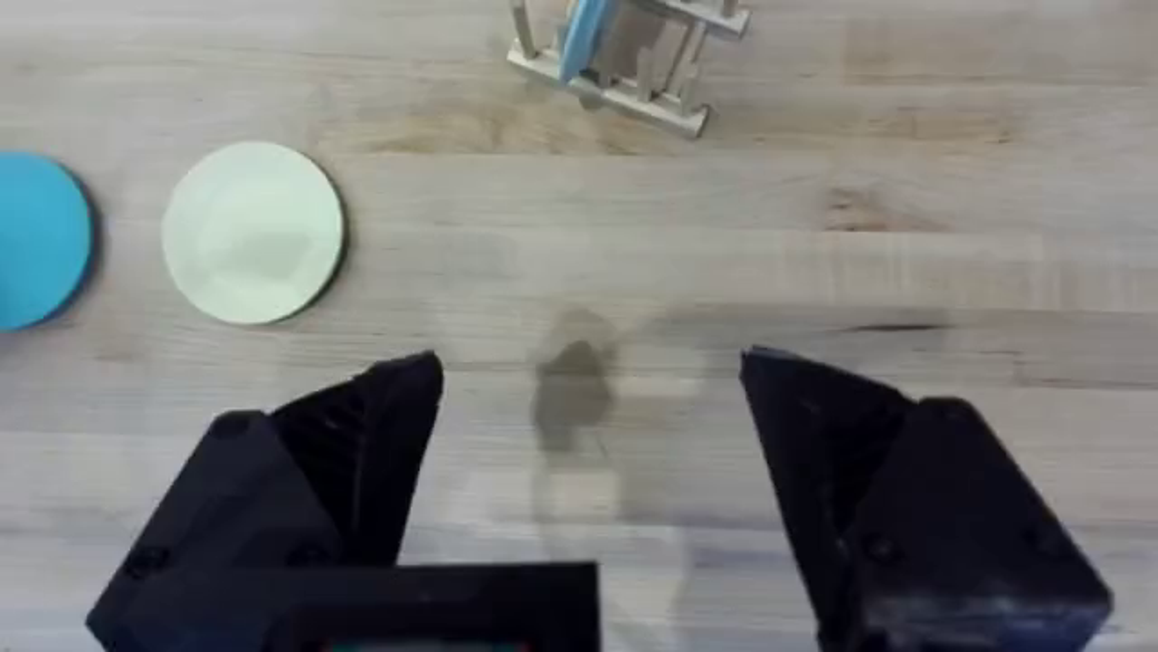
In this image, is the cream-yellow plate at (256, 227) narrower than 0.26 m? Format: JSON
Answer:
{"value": true}
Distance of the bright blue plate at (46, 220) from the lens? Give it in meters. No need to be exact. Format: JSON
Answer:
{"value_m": 0.42}
